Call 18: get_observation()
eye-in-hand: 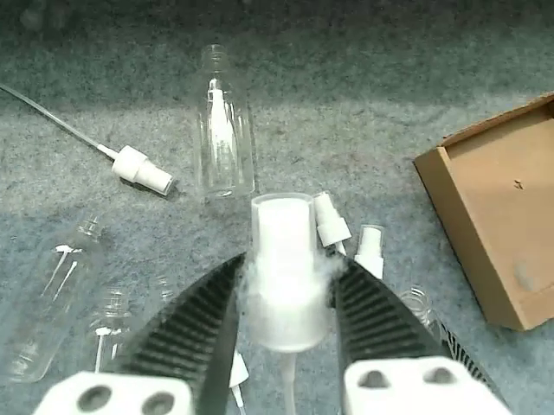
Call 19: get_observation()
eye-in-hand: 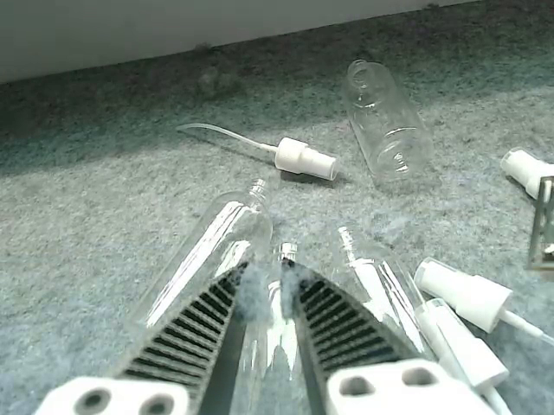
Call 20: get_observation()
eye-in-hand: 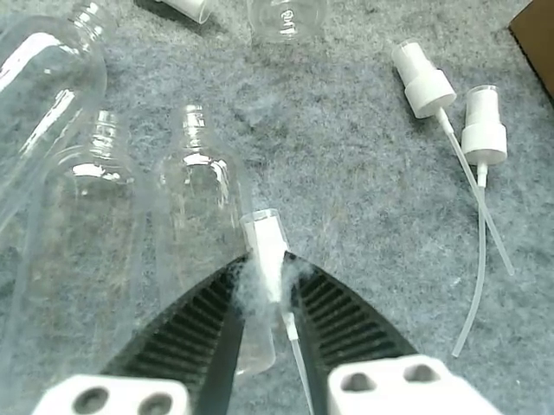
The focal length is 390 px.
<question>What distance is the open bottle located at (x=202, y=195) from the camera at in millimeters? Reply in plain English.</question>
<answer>About 189 mm from the camera.</answer>
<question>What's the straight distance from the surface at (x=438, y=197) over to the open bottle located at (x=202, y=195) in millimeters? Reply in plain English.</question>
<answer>I get 129 mm.</answer>
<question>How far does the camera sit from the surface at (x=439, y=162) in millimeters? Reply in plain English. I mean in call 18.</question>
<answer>The depth is 299 mm.</answer>
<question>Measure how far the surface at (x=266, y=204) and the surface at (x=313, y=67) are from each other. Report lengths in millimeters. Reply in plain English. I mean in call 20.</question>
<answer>About 86 mm apart.</answer>
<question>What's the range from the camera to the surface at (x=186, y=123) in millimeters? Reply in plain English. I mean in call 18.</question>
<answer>Approximately 308 mm.</answer>
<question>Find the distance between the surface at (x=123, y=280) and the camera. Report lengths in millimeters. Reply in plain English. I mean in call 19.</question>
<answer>Roughly 240 mm.</answer>
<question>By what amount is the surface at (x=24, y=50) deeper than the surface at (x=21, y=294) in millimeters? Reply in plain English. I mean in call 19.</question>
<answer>The gap is 166 mm.</answer>
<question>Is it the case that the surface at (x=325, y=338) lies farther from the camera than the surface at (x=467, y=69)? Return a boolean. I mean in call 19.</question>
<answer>false</answer>
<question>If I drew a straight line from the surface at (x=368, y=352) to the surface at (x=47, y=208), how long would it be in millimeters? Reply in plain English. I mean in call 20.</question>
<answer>Close to 151 mm.</answer>
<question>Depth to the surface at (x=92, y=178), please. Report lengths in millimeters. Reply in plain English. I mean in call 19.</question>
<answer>308 mm or so.</answer>
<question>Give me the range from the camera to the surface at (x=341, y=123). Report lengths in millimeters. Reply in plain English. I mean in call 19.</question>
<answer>The surface at (x=341, y=123) sits about 314 mm away.</answer>
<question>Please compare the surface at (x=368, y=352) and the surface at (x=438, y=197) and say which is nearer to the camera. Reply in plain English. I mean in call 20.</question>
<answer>The surface at (x=368, y=352) is in front.</answer>
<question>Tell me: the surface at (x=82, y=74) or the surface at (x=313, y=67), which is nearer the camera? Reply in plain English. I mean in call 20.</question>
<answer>Should be the surface at (x=82, y=74).</answer>
